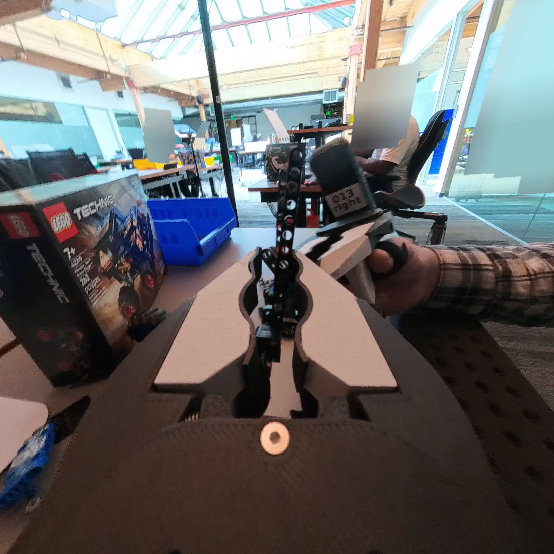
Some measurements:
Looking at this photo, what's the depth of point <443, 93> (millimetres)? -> 3662 mm.
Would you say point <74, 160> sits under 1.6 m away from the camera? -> No.
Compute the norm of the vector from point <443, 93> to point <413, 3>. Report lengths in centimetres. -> 223.3 cm.
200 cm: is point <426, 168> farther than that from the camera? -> Yes.
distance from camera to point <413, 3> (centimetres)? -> 427.1 cm.
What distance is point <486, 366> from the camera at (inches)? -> 8.7 in.
